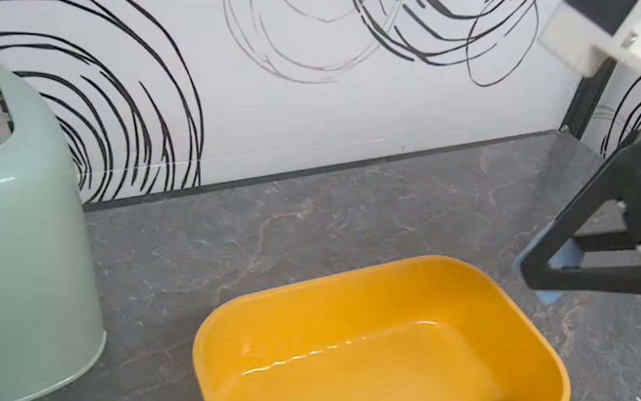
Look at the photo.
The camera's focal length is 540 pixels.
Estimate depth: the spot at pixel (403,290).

around 44.3 cm

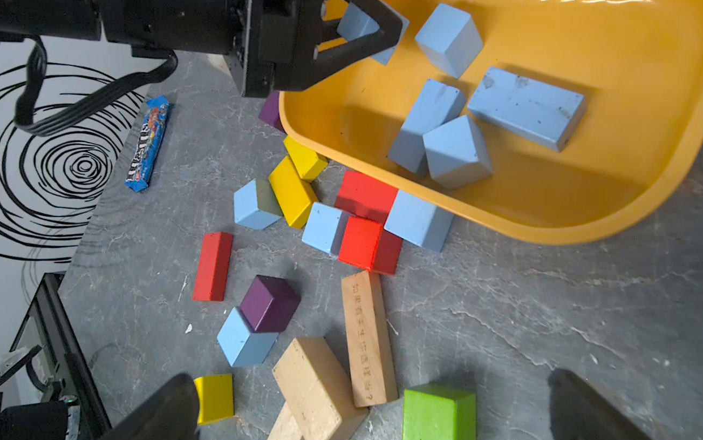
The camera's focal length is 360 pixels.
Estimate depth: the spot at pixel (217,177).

around 41.7 cm

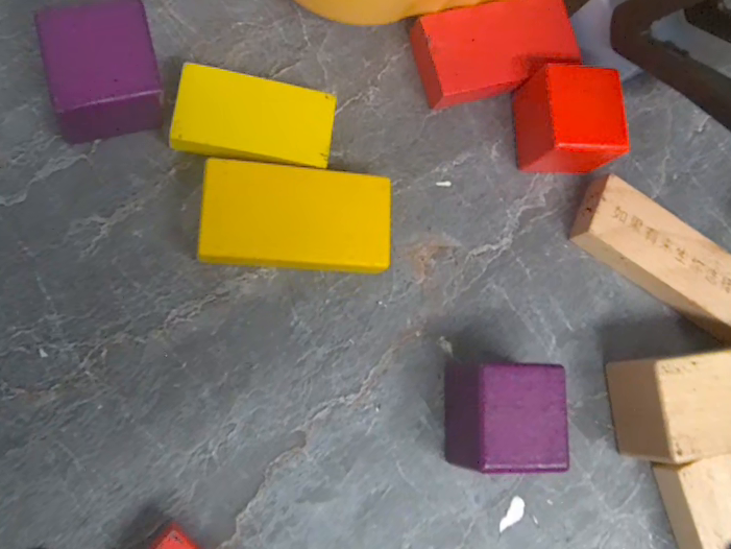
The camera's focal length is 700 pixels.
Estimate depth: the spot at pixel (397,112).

around 24.6 cm

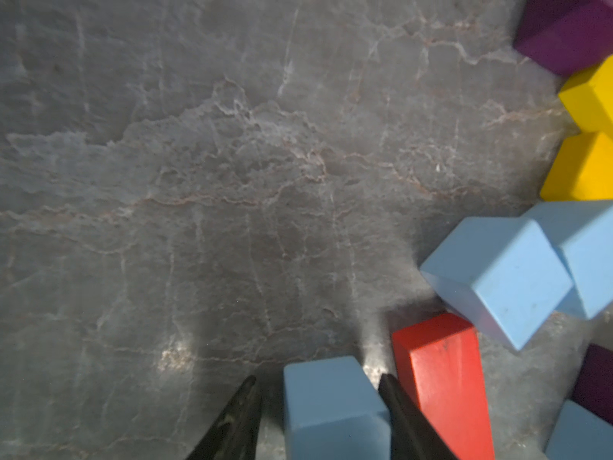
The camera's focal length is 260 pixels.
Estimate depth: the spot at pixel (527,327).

around 8.2 cm

